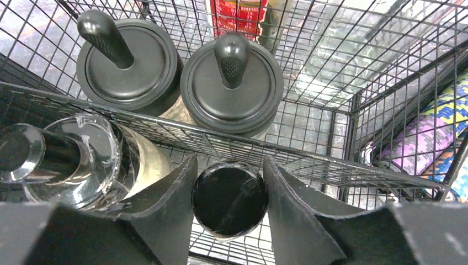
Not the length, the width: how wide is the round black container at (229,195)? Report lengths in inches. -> Approx. 1.6 inches
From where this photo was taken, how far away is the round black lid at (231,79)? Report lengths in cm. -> Approx. 12.6 centimetres
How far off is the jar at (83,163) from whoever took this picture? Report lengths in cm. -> Approx. 12.1 centimetres
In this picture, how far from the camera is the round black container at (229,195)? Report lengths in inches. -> Approx. 4.9 inches
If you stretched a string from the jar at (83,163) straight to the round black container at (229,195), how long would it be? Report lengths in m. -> Approx. 0.077 metres
